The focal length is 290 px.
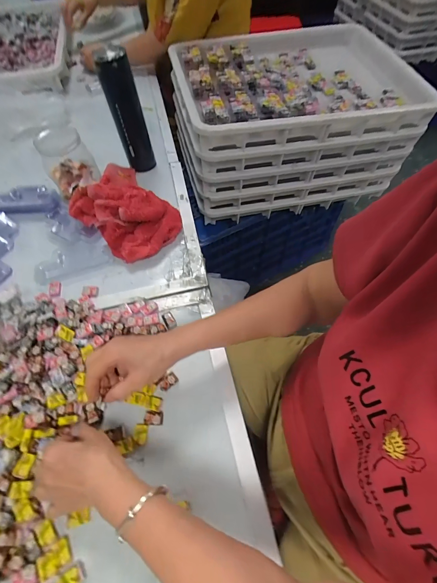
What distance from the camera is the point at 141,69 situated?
909 millimetres

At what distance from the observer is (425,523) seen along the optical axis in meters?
0.179

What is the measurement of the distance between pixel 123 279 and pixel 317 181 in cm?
61.2

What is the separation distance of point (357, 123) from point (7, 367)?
0.883m

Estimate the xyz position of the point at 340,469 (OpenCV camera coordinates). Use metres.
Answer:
(0.110, 0.161, 0.259)

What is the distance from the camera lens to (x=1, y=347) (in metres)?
0.441

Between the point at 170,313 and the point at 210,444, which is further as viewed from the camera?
the point at 170,313

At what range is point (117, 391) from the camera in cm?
34.8

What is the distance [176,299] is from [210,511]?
0.305 metres

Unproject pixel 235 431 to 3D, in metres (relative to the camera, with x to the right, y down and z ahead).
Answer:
(0.024, 0.198, 0.406)

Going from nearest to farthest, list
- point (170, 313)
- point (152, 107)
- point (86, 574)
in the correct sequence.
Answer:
1. point (86, 574)
2. point (170, 313)
3. point (152, 107)

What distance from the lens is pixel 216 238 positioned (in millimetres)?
863

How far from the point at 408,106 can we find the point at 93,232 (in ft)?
2.620

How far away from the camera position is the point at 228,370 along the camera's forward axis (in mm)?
443

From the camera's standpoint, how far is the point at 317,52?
34.51 inches

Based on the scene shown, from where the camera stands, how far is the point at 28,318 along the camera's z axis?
0.474 metres

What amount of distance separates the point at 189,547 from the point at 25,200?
682 millimetres

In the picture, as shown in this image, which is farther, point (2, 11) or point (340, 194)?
point (2, 11)

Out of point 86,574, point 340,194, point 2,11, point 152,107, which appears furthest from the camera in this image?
point 2,11

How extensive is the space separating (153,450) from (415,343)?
34.2cm

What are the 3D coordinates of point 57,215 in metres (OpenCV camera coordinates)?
(-0.344, -0.162, 0.609)

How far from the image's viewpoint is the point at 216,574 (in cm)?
21.7

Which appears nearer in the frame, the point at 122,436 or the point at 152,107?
the point at 122,436
